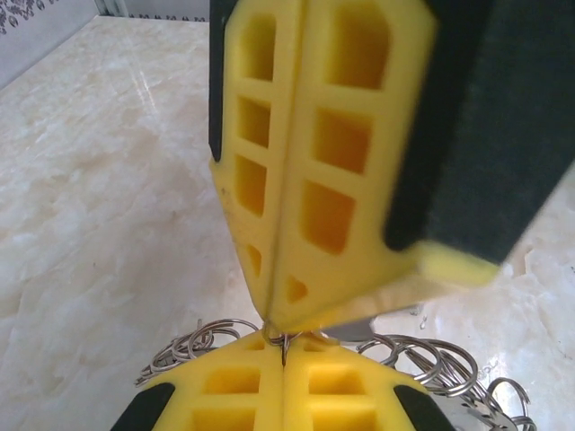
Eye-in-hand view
<question>How far away from the viewer does pixel [538, 339] sit? Tell me briefly.</question>
<answer>23.6 centimetres, roughly.</answer>
<question>Need depth of pixel [407, 121] from the camera. Tell me briefly.</question>
<answer>Its depth is about 4.0 centimetres.</answer>
<question>Estimate how far from the lens pixel [182, 28] is. Tell me briefly.</question>
<answer>That's 56.7 centimetres.</answer>
<question>In terms of depth, which comes first from the camera: pixel [393, 102] or pixel [161, 74]? Tell me briefly.</question>
<answer>Pixel [393, 102] is the nearer one.</answer>
<question>Of pixel [108, 360] and pixel [38, 32], which sits deeper in the scene? Tell me briefly.</question>
<answer>Pixel [38, 32], by depth.</answer>
<question>What's the straight distance from pixel [407, 121] over to pixel [538, 339]? Tell me briefly.</question>
<answer>Roughly 26.9 centimetres in a straight line.</answer>
<question>Please give distance of pixel [38, 32] from pixel [182, 28]. Tell me briefly.</question>
<answer>Just about 22.8 centimetres.</answer>
